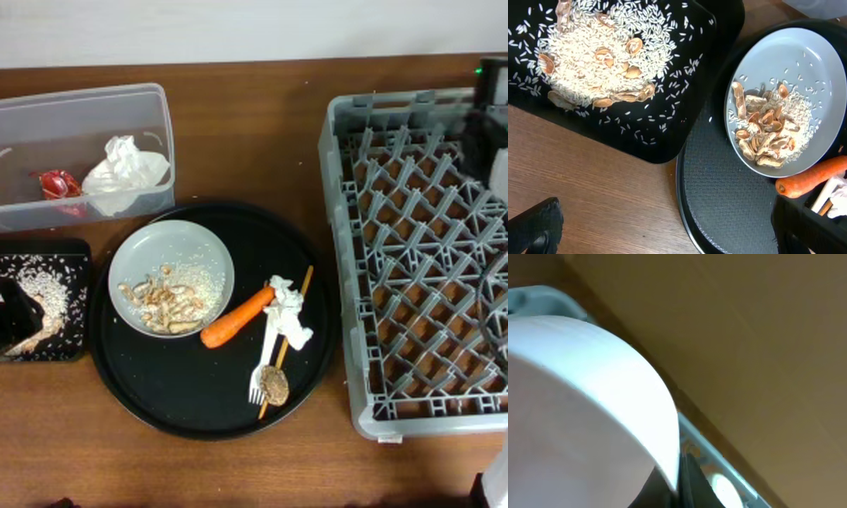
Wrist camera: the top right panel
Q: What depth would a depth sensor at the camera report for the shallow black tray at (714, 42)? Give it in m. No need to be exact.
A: 0.26 meters.
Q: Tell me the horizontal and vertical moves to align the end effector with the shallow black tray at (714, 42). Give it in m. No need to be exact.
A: 0.05 meters right and 0.04 meters up.
